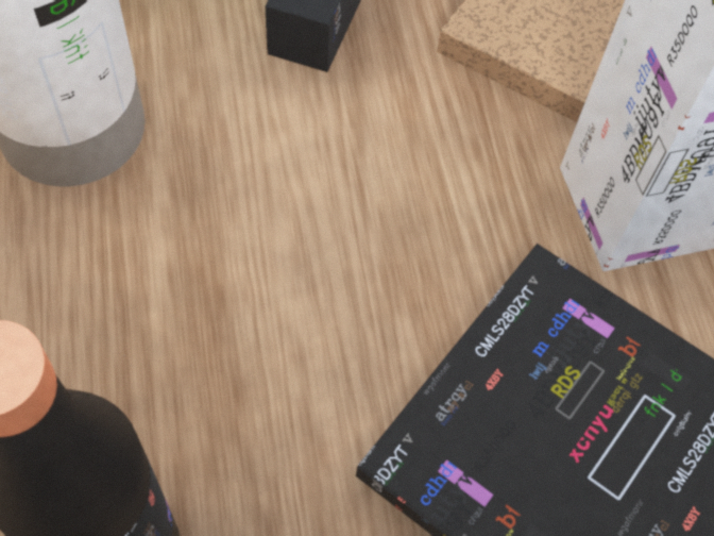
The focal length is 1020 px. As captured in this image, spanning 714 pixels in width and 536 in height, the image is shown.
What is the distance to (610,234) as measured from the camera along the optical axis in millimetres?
559

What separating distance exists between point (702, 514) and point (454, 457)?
0.403ft

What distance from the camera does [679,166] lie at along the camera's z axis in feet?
1.614

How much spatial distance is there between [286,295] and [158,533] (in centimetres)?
17.4

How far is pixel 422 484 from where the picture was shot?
500 mm

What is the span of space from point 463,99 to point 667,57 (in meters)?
0.190

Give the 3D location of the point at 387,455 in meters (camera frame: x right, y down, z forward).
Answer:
(0.015, 0.093, 0.506)

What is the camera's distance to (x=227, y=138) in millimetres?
613

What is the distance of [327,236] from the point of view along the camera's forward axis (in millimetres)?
584

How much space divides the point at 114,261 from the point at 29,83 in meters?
0.112

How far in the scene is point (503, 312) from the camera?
54.7cm

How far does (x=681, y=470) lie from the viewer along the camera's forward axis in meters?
0.509

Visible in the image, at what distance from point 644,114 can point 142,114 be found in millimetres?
291

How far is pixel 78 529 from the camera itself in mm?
354

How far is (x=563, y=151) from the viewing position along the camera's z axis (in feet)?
2.031

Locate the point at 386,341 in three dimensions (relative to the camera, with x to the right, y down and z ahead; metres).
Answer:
(0.016, 0.040, 0.554)

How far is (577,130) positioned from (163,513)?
310mm

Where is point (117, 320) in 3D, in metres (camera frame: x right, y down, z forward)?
(-0.131, 0.029, 0.553)
